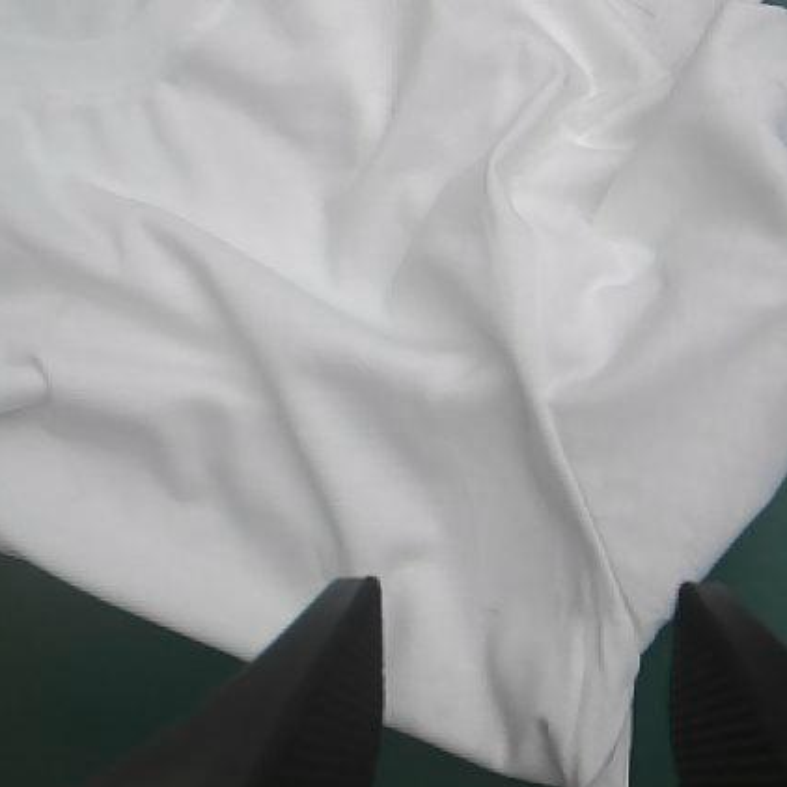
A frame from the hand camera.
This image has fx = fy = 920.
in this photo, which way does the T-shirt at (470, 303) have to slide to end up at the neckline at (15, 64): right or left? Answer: left
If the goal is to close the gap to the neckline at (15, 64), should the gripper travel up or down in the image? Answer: up
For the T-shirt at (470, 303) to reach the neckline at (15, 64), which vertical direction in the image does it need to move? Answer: up
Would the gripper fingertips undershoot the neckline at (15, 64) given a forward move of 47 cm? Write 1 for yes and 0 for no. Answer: 0
